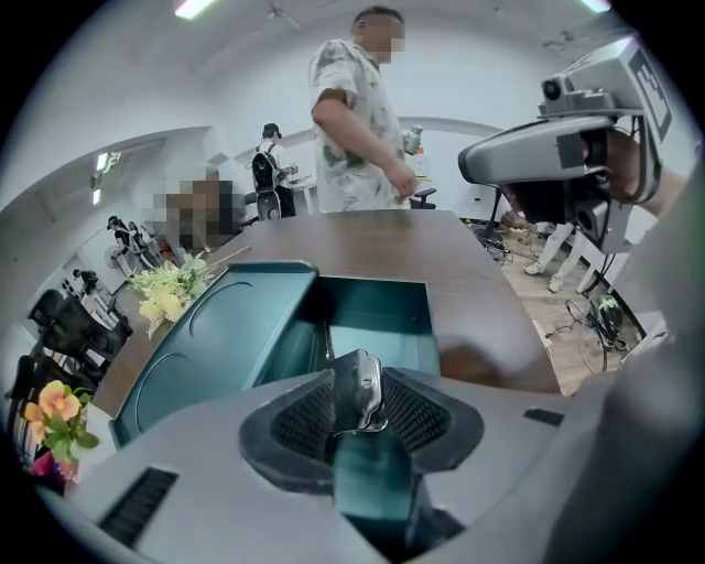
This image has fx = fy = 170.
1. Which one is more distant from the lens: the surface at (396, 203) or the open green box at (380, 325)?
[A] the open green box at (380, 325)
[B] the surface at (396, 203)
[B] the surface at (396, 203)
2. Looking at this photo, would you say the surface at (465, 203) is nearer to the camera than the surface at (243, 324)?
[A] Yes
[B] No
[B] No
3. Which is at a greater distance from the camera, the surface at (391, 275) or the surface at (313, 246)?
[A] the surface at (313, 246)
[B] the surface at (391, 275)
[A] the surface at (313, 246)
